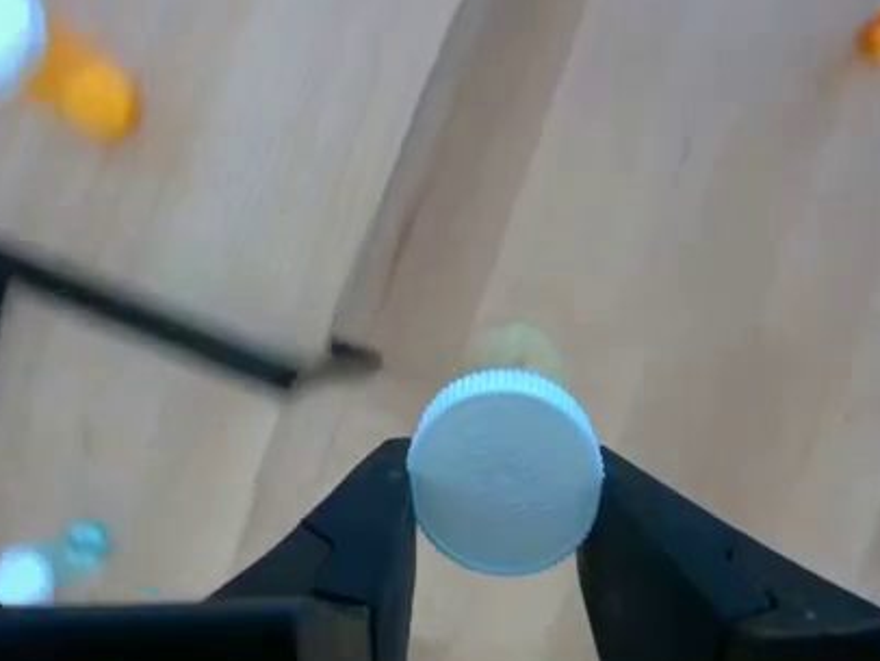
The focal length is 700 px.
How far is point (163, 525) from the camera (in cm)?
38.1
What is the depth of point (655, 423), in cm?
36.8
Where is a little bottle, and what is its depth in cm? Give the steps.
Location: (503, 471)
Endpoints: (408, 472), (603, 472)
Size in pixels = 603 - 408 = 195 px
Physical size: about 2.5 cm
Depth = focal length * physical size / size in pixels = 700 * 2.5 / 195 = 9.0 cm
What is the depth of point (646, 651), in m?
0.075
